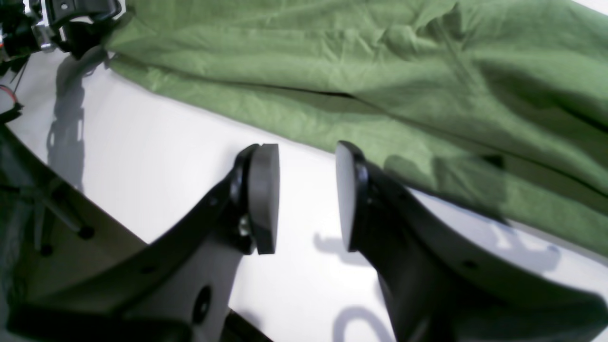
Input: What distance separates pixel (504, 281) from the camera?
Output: 1.9 inches
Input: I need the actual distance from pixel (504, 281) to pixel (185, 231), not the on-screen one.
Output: 2.9 inches
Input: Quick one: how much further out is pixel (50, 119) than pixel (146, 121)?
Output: 2.9 inches
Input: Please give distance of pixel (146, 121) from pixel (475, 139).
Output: 15.1 inches
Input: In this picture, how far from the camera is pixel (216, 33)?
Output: 12.3 inches
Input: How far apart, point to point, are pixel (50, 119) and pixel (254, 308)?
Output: 18.3 inches
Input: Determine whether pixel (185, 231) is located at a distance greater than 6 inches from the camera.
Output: no
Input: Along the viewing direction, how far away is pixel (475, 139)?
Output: 8.6 inches
